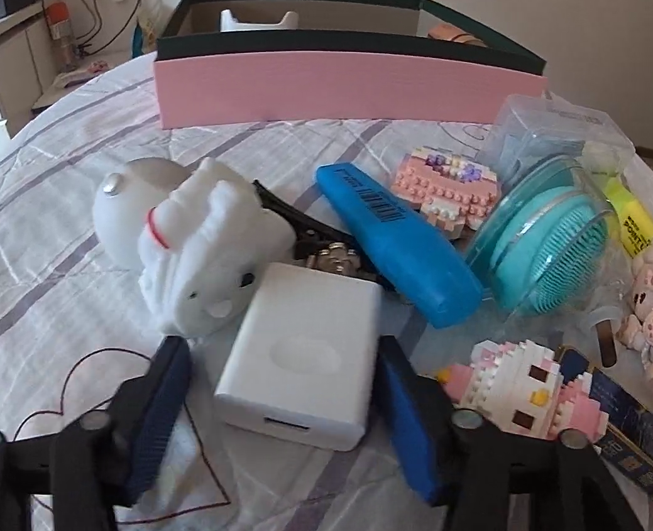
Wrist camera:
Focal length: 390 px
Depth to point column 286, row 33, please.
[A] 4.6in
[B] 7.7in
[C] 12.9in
B
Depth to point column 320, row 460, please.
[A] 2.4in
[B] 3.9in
B
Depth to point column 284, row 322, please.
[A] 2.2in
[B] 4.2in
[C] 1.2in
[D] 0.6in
B
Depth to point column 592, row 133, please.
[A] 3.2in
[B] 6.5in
B
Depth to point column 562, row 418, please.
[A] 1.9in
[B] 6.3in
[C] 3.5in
C
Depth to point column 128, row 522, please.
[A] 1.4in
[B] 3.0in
B
